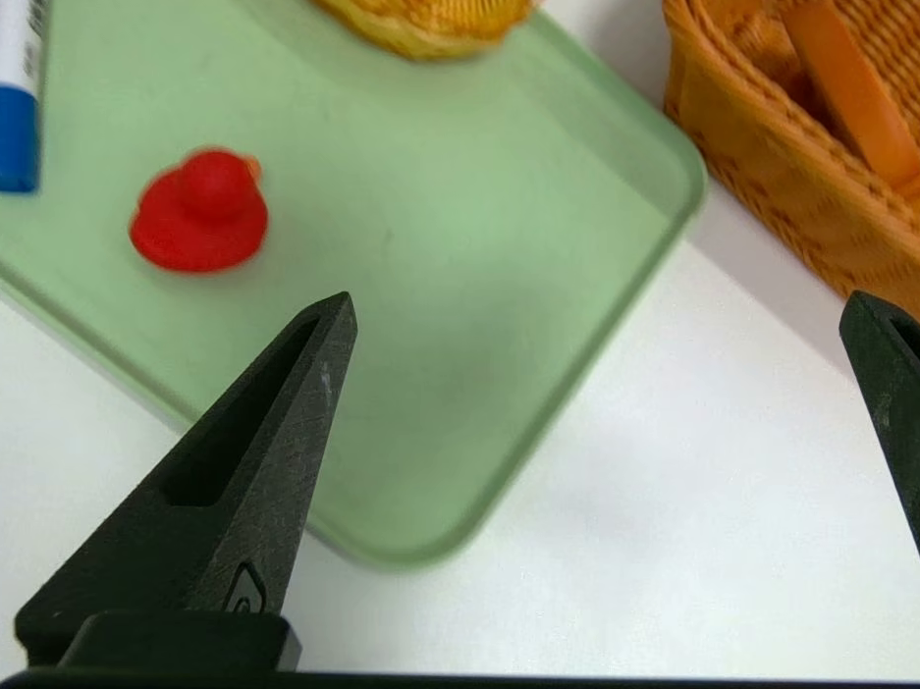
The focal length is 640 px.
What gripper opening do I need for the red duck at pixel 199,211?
approx. 4.8 cm
